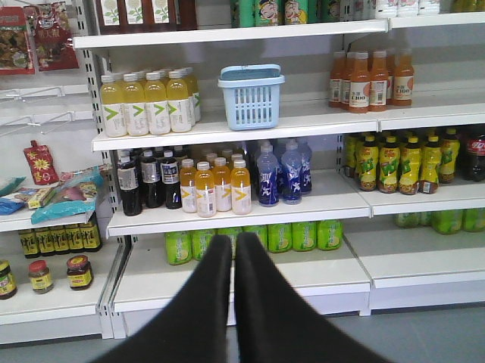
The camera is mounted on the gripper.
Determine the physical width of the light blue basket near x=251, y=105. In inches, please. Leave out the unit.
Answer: 6.7
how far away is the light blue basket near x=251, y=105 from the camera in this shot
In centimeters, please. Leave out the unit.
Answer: 111.8
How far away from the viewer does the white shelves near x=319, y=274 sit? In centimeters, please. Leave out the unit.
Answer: 135.5
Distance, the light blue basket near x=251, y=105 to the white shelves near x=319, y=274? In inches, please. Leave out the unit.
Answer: 26.4
